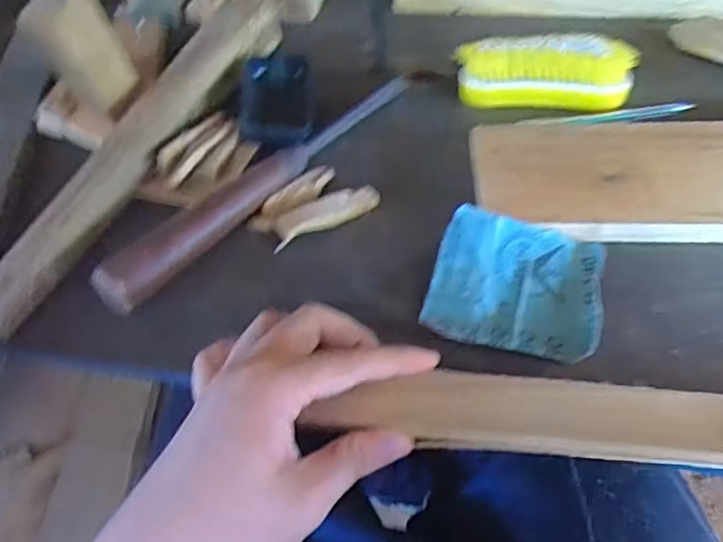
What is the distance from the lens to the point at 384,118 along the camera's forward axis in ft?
1.46

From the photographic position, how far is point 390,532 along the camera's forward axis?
0.43 metres

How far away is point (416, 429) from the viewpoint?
0.932 ft

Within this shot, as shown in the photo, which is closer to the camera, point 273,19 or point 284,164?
point 284,164

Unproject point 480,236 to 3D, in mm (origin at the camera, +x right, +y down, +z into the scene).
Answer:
(71, -21, 352)

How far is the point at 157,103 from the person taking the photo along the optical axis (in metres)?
0.44

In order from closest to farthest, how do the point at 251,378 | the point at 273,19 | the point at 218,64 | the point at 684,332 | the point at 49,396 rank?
1. the point at 251,378
2. the point at 684,332
3. the point at 218,64
4. the point at 273,19
5. the point at 49,396

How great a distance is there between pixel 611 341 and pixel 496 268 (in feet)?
0.24

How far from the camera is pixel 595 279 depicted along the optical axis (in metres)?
0.34

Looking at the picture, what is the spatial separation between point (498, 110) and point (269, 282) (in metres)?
0.23

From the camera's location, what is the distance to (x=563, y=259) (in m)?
0.35

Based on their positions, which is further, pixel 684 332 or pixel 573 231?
pixel 573 231

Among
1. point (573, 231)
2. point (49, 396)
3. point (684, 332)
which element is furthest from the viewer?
point (49, 396)

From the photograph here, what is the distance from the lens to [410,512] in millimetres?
446

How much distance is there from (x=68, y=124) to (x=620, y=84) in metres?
0.42

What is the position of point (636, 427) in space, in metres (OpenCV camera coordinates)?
(0.128, 0.073, 0.274)

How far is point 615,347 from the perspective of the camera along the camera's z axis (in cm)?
31.2

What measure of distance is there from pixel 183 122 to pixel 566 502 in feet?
1.22

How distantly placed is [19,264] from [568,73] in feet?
1.29

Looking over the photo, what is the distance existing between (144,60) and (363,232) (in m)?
0.26

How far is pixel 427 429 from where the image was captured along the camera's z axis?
0.28 metres

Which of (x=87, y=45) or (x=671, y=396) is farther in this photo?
(x=87, y=45)

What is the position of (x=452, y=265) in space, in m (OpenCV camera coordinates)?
(0.053, -0.003, 0.345)
